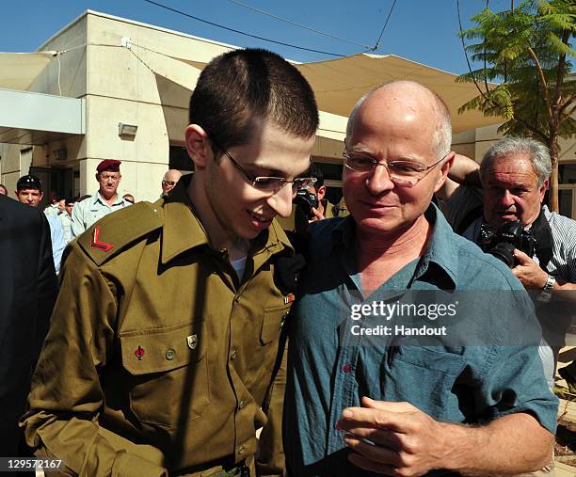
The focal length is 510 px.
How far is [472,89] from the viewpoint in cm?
1139

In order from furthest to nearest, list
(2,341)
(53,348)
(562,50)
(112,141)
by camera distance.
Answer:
(112,141)
(562,50)
(2,341)
(53,348)

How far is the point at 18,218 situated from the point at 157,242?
45.4 inches

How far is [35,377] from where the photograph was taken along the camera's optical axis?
4.46 feet

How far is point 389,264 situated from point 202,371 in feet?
2.05

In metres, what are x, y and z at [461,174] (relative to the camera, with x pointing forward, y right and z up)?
(2.99, 1.03, 0.38)

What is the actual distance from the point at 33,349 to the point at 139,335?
46.3 inches

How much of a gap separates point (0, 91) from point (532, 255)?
1037cm

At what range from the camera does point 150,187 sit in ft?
37.0

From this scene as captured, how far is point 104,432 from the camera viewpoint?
1369 mm

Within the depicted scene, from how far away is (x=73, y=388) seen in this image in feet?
4.21

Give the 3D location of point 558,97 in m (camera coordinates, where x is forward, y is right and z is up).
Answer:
(8.55, 4.57, 2.38)

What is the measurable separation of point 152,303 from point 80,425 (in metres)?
0.36

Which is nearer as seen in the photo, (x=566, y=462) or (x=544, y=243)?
(x=544, y=243)

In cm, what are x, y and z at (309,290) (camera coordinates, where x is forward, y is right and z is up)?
(159, 7, -16)

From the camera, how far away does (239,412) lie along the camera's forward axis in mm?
1492

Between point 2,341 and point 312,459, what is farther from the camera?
point 2,341

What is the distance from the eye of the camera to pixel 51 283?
7.63 feet

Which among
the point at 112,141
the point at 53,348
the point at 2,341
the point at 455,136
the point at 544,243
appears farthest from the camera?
the point at 455,136

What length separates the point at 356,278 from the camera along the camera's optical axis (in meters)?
1.52

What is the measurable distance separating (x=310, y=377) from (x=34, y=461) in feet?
2.80

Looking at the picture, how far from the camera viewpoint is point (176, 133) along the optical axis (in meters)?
11.9
